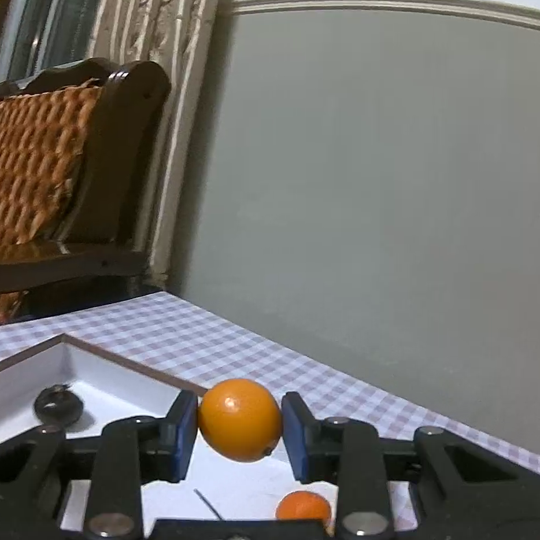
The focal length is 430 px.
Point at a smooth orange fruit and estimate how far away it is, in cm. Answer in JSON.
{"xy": [239, 414], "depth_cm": 13.5}
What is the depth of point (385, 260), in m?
0.574
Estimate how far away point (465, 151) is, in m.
0.487
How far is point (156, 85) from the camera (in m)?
0.682
